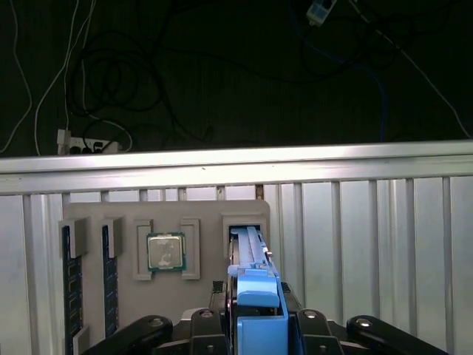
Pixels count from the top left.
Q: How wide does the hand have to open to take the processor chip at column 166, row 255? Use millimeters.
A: About 35 mm.
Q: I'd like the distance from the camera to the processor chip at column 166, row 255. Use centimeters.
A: About 28.4 cm.
